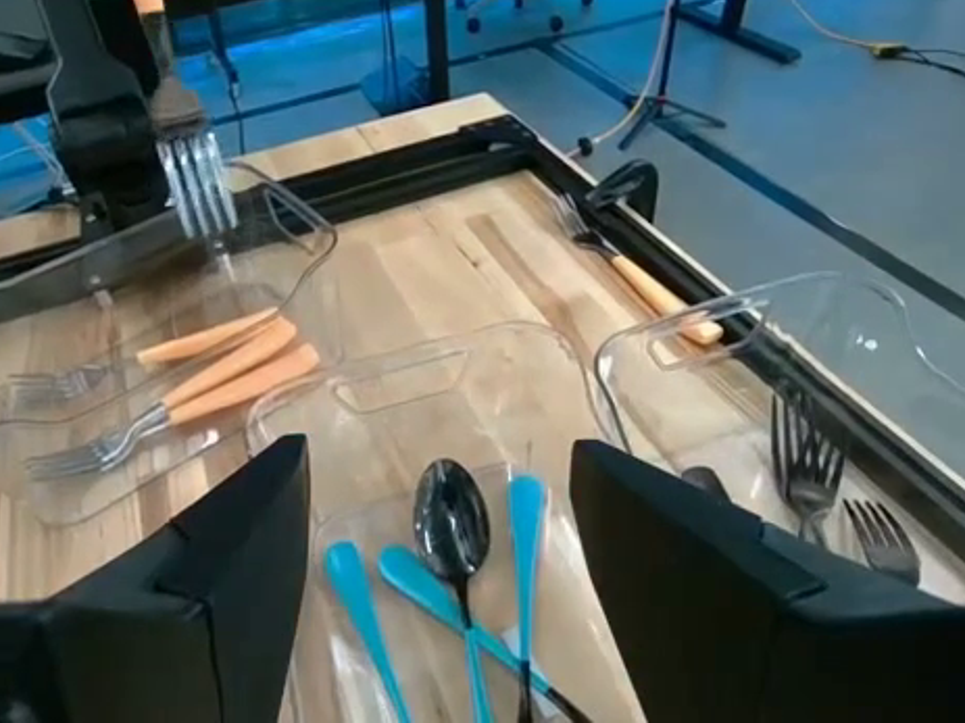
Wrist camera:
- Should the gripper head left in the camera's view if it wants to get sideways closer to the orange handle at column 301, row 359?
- Yes.
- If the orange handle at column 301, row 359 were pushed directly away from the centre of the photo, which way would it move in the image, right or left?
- Left.
